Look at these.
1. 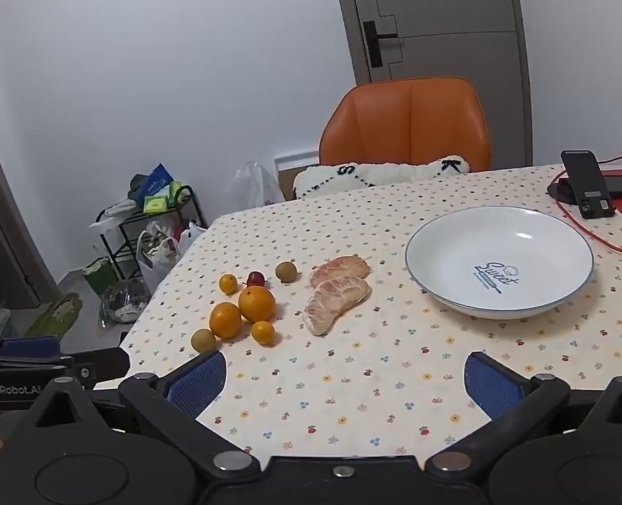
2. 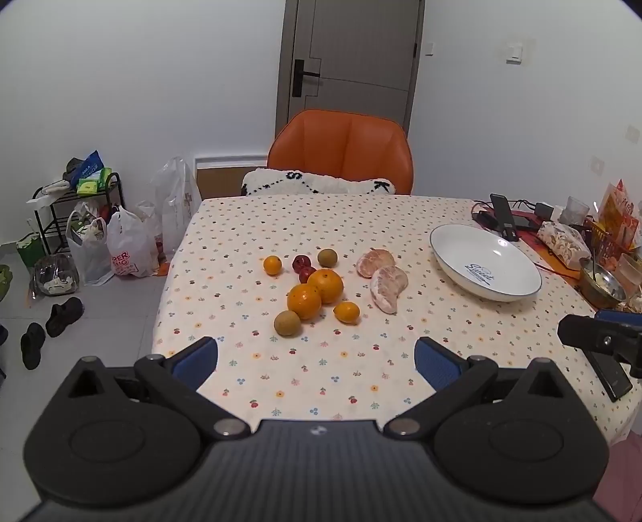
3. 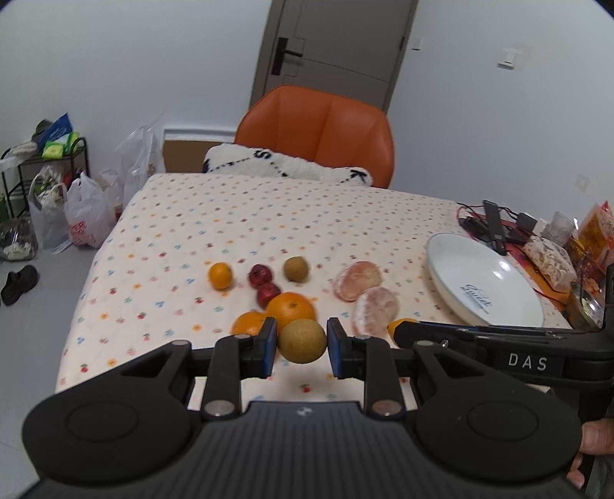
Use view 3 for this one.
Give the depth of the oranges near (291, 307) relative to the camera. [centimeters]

That's 22.6 centimetres.

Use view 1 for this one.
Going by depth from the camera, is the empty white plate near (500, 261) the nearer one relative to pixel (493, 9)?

yep

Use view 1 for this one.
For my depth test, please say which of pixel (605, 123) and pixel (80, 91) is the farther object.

It would be pixel (80, 91).

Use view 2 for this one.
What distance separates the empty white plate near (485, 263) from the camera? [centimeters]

Around 46.6 centimetres.

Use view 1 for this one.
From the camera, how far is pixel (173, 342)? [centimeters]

Close to 42.1 centimetres.

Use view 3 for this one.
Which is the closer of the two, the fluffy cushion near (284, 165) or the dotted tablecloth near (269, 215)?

The dotted tablecloth, I think.

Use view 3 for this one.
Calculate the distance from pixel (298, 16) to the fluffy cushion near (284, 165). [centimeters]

Around 116.6 centimetres, point to point.

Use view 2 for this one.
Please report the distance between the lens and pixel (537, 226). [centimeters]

Depth: 67.2 centimetres.

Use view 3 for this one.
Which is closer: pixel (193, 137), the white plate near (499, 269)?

The white plate near (499, 269) is the nearer one.

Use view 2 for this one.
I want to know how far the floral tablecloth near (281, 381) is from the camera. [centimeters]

26.6 centimetres, roughly.

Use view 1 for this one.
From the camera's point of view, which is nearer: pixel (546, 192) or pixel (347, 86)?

It looks like pixel (546, 192) is nearer.

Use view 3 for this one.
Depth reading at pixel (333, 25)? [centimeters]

124.8 centimetres.

